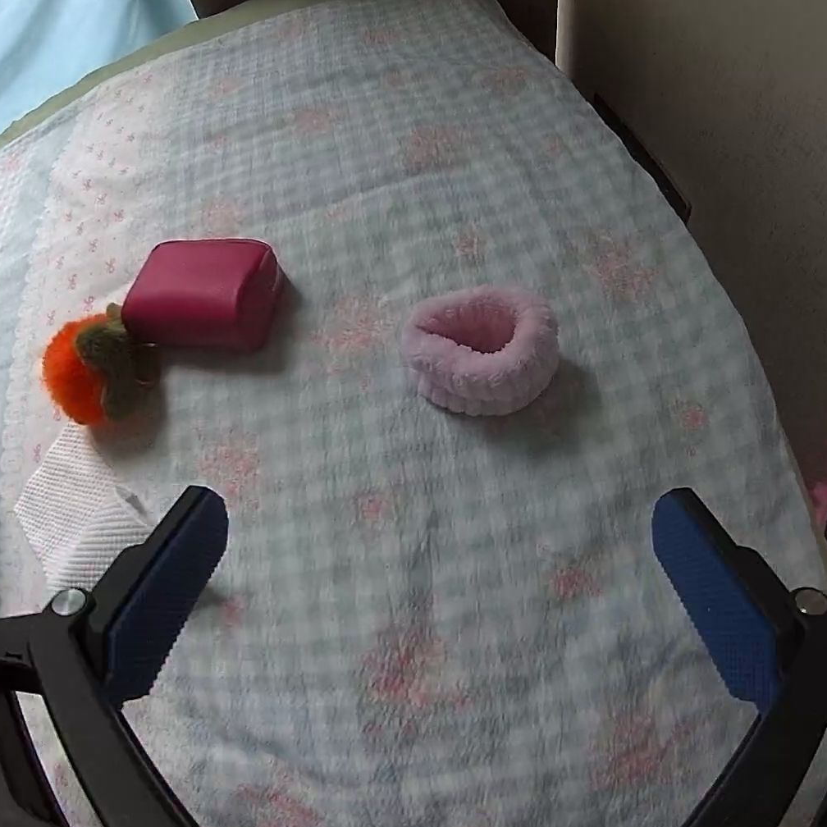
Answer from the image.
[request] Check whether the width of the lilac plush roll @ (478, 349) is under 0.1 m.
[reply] yes
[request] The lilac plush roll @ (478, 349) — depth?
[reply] The lilac plush roll @ (478, 349) sits about 0.247 m away.
